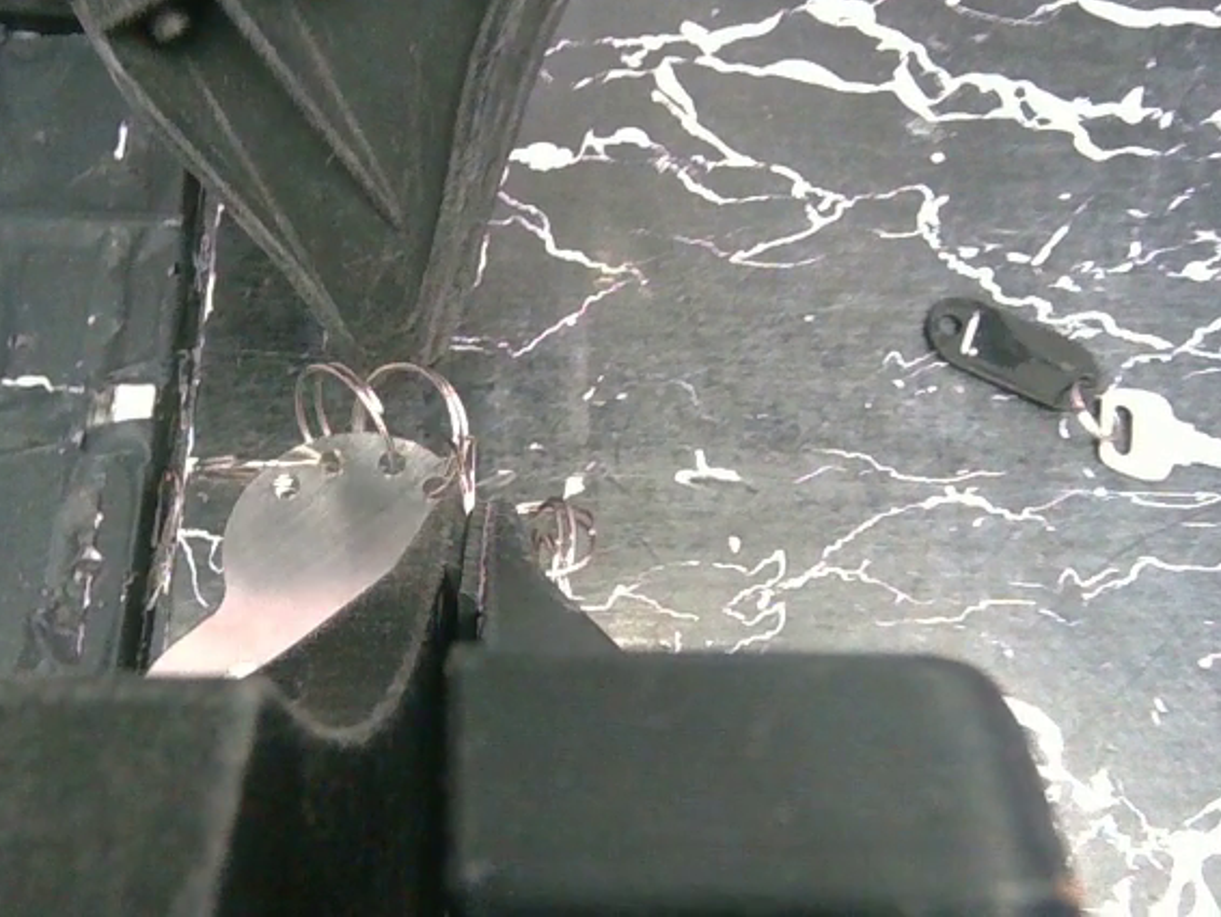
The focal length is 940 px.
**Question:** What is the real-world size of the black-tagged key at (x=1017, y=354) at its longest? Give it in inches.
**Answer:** 1.9in

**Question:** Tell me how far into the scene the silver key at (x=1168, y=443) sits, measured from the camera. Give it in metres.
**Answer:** 0.250m

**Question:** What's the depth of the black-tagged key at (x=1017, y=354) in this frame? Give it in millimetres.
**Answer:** 256mm

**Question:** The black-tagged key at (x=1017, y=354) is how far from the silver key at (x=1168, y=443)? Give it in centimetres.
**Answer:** 4.6cm

